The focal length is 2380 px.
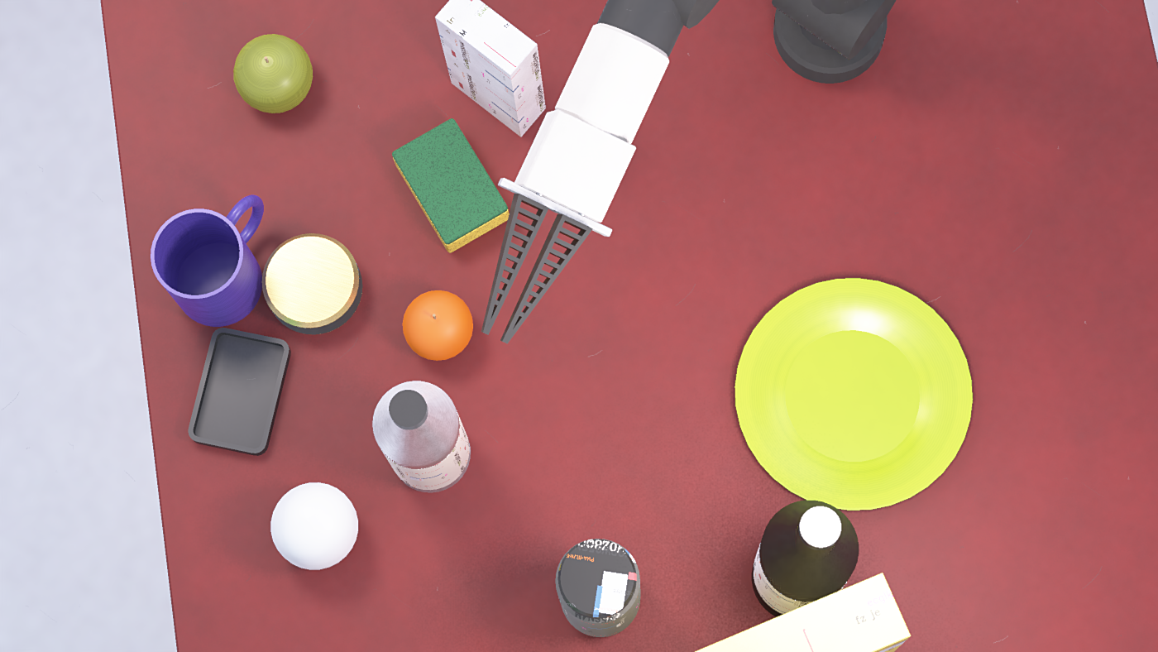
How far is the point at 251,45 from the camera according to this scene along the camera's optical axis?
210.4 centimetres

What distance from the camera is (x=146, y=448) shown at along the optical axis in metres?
3.051

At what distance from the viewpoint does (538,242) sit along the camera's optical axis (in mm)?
2114

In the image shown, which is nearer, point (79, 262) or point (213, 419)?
point (213, 419)

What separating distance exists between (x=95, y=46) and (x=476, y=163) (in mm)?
1235

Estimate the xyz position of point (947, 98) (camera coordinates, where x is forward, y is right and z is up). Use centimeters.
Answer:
(213.3, 33.0, 20.3)

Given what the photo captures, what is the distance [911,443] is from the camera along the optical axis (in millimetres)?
2056

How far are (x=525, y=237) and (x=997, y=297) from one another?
0.543 m

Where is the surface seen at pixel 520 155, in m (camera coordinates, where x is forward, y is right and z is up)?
(2.132, -0.052, 0.153)

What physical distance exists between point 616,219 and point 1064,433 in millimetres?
433

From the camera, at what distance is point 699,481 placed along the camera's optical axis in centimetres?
206.1

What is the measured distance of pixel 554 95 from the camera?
2.144 metres

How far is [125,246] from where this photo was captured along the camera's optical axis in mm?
3112

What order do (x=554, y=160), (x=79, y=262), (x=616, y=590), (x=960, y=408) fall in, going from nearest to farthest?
(x=554, y=160) → (x=616, y=590) → (x=960, y=408) → (x=79, y=262)

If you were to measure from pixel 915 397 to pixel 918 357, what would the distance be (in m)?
0.035

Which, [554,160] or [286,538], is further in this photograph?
[286,538]

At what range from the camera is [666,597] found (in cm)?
203.9

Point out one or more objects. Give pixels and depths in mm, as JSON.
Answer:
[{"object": "can", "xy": [312, 284], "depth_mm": 2074}, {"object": "box", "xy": [492, 63], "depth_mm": 1979}]
